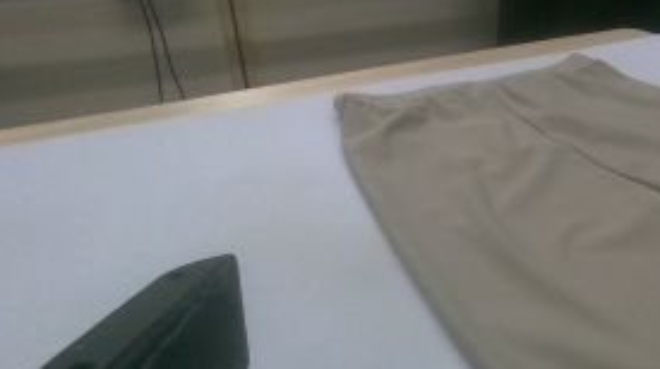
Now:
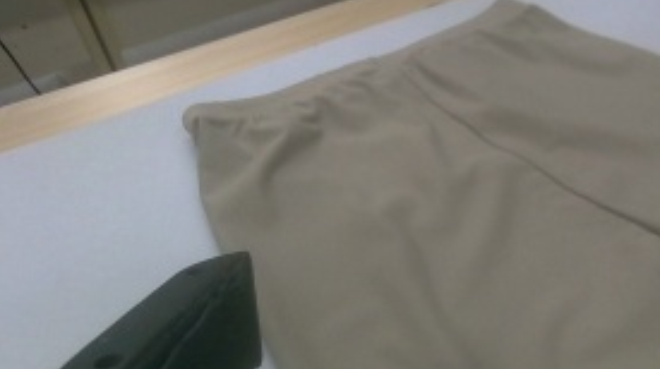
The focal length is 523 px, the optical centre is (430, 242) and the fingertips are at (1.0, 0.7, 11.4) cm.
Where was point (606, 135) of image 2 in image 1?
[636, 138]
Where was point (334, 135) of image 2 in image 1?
[435, 121]
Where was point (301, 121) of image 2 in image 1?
[414, 108]
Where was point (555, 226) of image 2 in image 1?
[585, 182]
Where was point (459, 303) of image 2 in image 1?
[507, 211]
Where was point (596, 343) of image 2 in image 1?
[600, 242]
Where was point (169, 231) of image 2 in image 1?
[316, 158]
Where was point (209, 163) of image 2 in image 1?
[350, 122]
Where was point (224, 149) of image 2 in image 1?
[361, 116]
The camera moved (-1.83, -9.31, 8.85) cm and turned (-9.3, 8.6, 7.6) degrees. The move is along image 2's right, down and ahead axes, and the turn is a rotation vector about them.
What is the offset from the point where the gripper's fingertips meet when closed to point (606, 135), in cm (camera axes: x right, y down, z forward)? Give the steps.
In image 1: (636, 138)
Lens distortion: small
Corrected for the turn = (636, 138) rotated by (9.3, -8.6, -7.6) degrees = (537, 31)
Shift in y = 31 - 135 = -104 px
Pixels from centre = 31 - 242 = -211 px
Depth = (focal length * move down - pixels from centre * move ahead) / shift = (523 * (-9.31) - (-211) * 8.85) / (-104) = (-4869.13 - (-1867.35)) / (-104) = -3001.78 / (-104) = 28.9 cm
Right of the camera = (x - centre x) * depth / focal length = (606 - 430) * 28.9 / 523 = 9.7 cm
Down from the camera = (y - centre y) * depth / focal length = (135 - 242) * 28.9 / 523 = -5.9 cm
From the fingertips = (right, down, depth) - fingertips = (9.7, -5.9, 28.9) - (1.0, 0.7, 11.4) = (8.7, -6.6, 17.5) cm
Is that point where the fingertips would close? no
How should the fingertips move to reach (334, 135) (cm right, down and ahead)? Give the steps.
In image 1: (435, 121)
Lens distortion: small
Corrected for the turn = (435, 121) rotated by (9.3, -8.6, -7.6) degrees = (331, 31)
Shift in y = 31 - 135 = -104 px
Pixels from centre = 31 - 242 = -211 px
Depth = (focal length * move down - pixels from centre * move ahead) / shift = (523 * (-9.31) - (-211) * 8.85) / (-104) = (-4869.13 - (-1867.35)) / (-104) = -3001.78 / (-104) = 28.9 cm
Right of the camera = (x - centre x) * depth / focal length = (334 - 430) * 28.9 / 523 = -5.3 cm
Down from the camera = (y - centre y) * depth / focal length = (135 - 242) * 28.9 / 523 = -5.9 cm
From the fingertips = (right, down, depth) - fingertips = (-5.3, -5.9, 28.9) - (1.0, 0.7, 11.4) = (-6.3, -6.6, 17.5) cm
Is that point where the fingertips would close? no
